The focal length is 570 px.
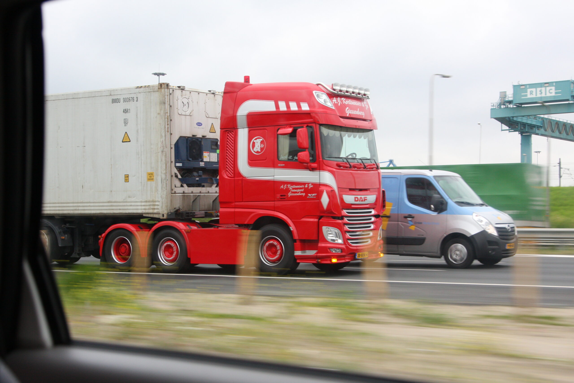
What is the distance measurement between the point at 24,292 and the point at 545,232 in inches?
643

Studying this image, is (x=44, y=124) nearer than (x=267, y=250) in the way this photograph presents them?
Yes

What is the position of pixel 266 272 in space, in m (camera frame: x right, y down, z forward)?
(-0.40, 1.58, 11.17)

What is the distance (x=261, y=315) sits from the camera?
5.44 meters

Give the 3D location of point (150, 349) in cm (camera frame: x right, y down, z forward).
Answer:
(-65, 75, 273)

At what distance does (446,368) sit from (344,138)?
26.8 ft

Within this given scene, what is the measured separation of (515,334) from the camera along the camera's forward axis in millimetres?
4785

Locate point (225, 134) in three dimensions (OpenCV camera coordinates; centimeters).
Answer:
(-121, -114, 1139)

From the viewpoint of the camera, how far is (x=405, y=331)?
4.84 m

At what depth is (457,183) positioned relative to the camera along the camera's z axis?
13039 millimetres

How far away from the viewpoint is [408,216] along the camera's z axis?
41.9ft

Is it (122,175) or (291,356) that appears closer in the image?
(291,356)

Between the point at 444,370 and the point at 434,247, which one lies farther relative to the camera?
the point at 434,247

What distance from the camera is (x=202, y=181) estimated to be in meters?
12.6

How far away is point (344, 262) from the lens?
1119 centimetres

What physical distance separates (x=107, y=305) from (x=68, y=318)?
2.31 meters

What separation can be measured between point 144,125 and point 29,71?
952 centimetres

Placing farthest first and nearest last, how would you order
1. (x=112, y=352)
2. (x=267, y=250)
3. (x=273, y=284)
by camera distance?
(x=267, y=250), (x=273, y=284), (x=112, y=352)

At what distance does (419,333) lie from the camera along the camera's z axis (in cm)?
475

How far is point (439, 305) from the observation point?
679 cm

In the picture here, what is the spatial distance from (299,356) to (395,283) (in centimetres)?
673

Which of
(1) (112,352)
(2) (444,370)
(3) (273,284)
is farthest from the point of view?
(3) (273,284)

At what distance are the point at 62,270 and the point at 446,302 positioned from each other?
15.4ft
